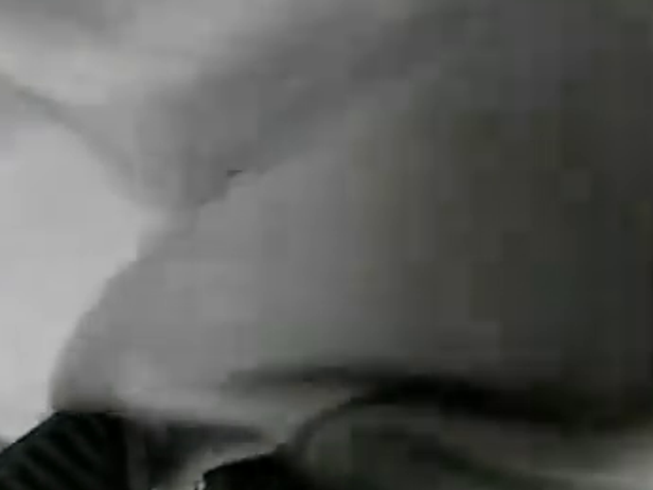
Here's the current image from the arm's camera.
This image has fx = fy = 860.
Prompt: camera to the spot at (131,430) distance pls
Response: About 0.118m from the camera.

Prompt: If I'm looking through this camera, how far away is the spot at (161,403)?
Response: It's 0.121m away.

Prompt: What's the as-the-crow-flies distance from the spot at (139,430) to the spot at (470,403)?
Response: Looks like 0.046m.

Prompt: Along the viewing direction, how far away is the spot at (385,385)?
Response: It's roughly 0.121m from the lens.

Prompt: How far is the spot at (470,403) from me, looking through this camera?
Response: Depth: 0.122m.

Prompt: What is the distance between the camera and the spot at (352,439)?
Response: The camera is 0.115m from the spot at (352,439).

